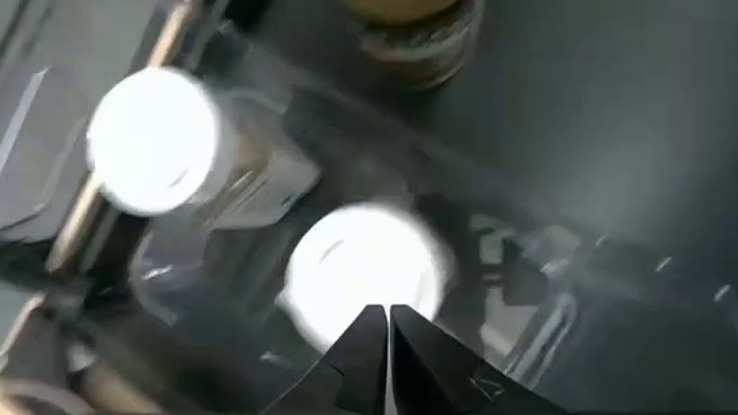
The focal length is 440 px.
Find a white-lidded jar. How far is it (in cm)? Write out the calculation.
Location: (179, 152)
Opposite edges: (167, 212), (226, 108)
Apparent span = sqrt((226 - 167)^2 + (212 - 108)^2) = 120 px
Real span ≈ 3.9 cm
Distance = focal length * real span / apparent span = 440 * 3.9 / 120 = 14.3 cm
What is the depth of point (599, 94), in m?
0.209
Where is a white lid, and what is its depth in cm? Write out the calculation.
Location: (156, 128)
Opposite edges: (134, 73), (176, 207)
Apparent span = sqrt((176 - 134)^2 + (207 - 73)^2) = 140 px
Real span ≈ 4.3 cm
Distance = focal length * real span / apparent span = 440 * 4.3 / 140 = 13.5 cm
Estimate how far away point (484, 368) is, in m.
0.071
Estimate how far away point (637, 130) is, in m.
0.207
